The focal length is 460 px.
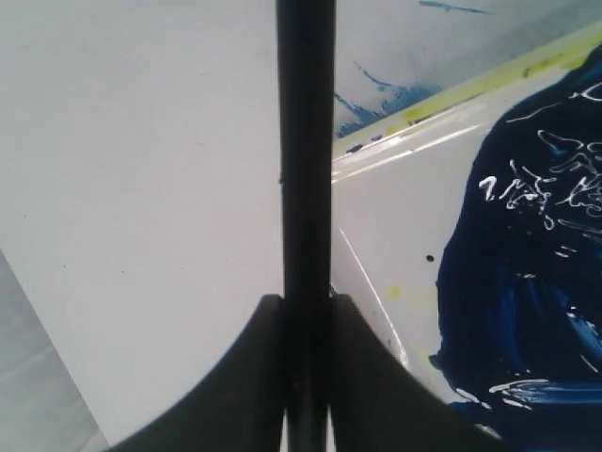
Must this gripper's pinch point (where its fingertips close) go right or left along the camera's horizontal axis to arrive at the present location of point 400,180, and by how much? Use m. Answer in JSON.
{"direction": "right", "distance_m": 0.039}

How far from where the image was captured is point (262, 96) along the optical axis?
0.659ft

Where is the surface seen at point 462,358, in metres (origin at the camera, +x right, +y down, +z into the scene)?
(0.076, 0.072, 0.219)

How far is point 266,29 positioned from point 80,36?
0.113 meters

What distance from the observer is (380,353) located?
87mm

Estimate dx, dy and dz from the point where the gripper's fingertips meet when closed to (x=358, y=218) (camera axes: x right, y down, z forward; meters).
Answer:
(0.025, -0.026, 0.087)

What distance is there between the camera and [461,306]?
0.670 ft

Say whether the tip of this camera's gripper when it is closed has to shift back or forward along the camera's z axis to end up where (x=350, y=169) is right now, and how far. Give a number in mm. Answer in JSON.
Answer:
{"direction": "forward", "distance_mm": 73}

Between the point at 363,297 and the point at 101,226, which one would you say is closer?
the point at 363,297

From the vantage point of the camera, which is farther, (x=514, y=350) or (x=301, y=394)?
(x=514, y=350)

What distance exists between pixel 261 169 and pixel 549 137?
0.401ft

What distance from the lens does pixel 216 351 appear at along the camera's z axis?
0.330 meters

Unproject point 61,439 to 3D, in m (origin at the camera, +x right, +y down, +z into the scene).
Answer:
(-0.306, 0.299, 0.599)

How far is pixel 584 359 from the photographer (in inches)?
7.36

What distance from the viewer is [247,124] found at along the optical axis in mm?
213

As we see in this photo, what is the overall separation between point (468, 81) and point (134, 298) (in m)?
0.286

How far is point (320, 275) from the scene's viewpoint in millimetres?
100

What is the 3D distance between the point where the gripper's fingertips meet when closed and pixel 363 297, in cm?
11.2

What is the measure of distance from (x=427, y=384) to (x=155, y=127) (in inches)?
7.62

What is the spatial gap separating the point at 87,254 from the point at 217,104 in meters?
0.196

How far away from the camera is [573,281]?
173 mm

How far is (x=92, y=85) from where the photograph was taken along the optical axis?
25.2cm

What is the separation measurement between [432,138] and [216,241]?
0.471 ft

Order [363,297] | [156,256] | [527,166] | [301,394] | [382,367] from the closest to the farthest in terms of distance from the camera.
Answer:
[382,367] < [301,394] < [527,166] < [363,297] < [156,256]

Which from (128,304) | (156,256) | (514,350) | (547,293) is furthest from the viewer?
(128,304)

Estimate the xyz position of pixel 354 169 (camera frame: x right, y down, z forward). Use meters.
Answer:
(0.022, -0.015, 0.193)

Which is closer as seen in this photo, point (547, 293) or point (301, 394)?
point (301, 394)
